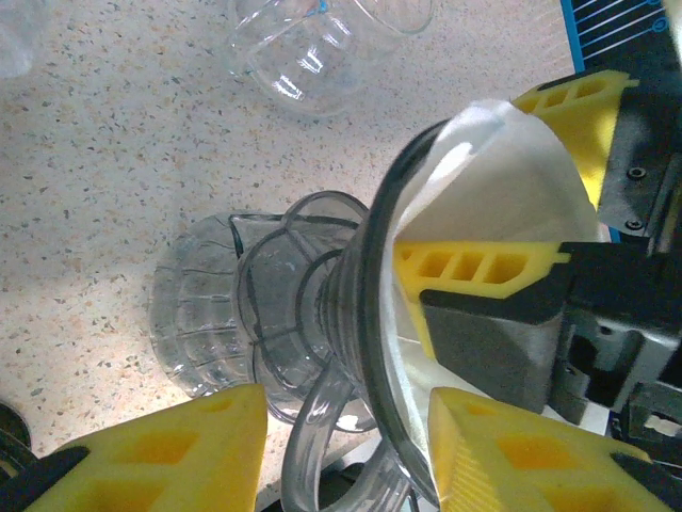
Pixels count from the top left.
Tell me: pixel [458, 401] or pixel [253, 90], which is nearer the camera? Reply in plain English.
pixel [458, 401]
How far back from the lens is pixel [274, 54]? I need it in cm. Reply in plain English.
The depth is 28.1 cm.
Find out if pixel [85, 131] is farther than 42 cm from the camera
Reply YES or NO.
NO
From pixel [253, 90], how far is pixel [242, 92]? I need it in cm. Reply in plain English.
I'd say 0.8 cm.
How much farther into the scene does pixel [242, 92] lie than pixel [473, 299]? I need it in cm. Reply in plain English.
It's 15.6 cm deeper.
